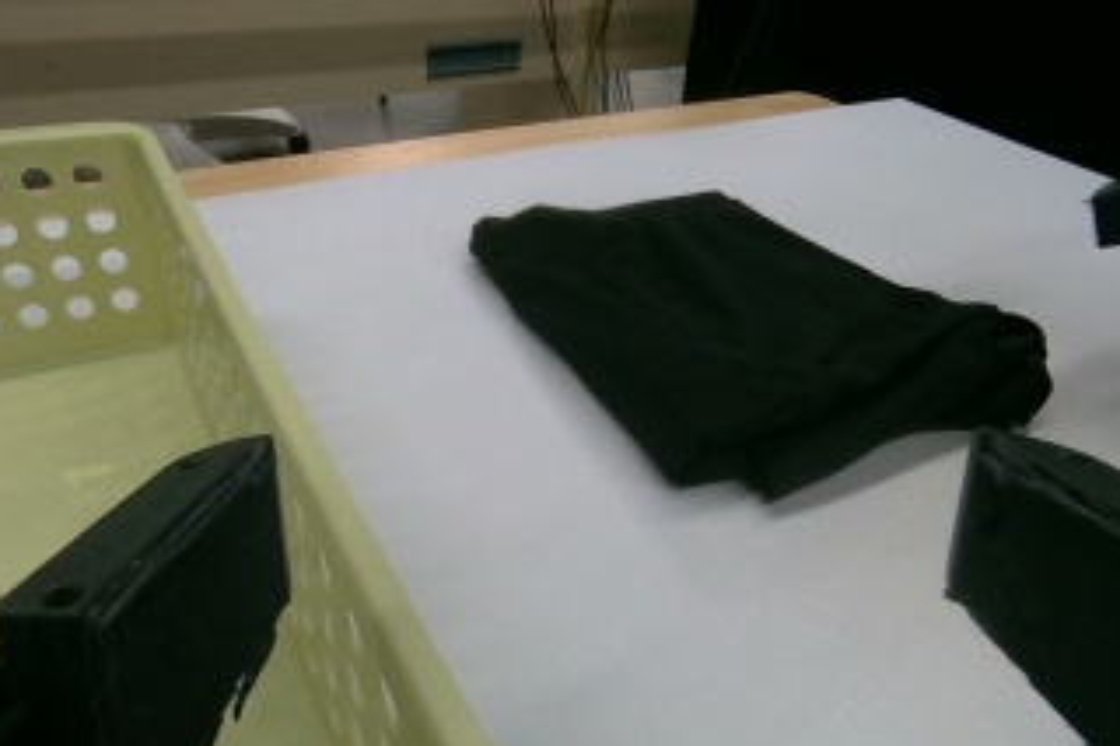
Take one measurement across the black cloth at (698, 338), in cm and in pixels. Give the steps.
True size ≈ 20.5 cm
Opposite edges: (470, 245), (920, 430)
Apparent size = sqrt((920 - 470)^2 + (430 - 245)^2) = 487 px
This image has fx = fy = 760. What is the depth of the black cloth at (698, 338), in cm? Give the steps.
Depth = focal length * true size / apparent size = 760 * 20.5 / 487 = 32.0 cm
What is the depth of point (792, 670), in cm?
20.7
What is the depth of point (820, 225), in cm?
43.3
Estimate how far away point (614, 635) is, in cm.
21.2
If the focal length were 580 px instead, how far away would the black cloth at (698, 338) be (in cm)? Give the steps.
Depth = focal length * true size / apparent size = 580 * 20.5 / 487 = 24.4 cm
